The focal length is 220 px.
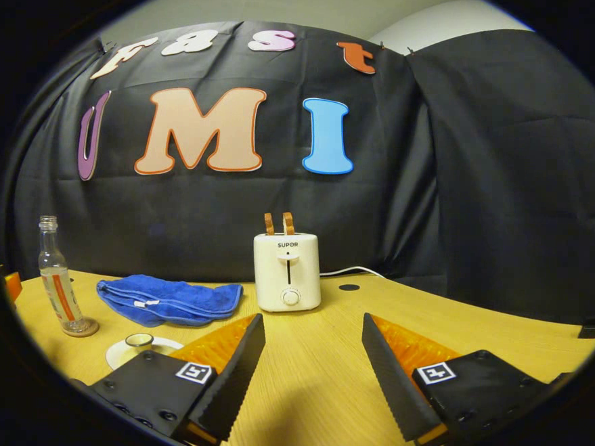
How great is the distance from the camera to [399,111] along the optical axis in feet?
2.314

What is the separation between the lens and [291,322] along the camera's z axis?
1.237ft

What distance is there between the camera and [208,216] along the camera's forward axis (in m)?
0.605

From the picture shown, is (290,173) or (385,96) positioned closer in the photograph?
(290,173)

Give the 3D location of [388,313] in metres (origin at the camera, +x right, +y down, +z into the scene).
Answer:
(0.178, 0.207, 0.372)

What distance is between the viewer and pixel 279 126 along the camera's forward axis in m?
0.633

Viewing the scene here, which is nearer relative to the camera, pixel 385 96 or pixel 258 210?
pixel 258 210

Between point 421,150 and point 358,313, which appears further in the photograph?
point 421,150

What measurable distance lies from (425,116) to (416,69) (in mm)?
368

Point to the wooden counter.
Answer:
[495, 327]

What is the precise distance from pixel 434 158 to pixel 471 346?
0.749 meters

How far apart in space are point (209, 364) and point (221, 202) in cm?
57.8

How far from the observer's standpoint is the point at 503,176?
443 mm

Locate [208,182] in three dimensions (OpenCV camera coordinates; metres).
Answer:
(-0.264, -0.134, 0.594)

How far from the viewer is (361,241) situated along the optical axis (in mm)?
703

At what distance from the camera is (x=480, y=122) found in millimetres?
494

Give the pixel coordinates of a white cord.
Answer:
(366, 269)

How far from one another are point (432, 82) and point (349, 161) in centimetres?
65.0

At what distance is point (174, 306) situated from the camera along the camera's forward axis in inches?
13.96
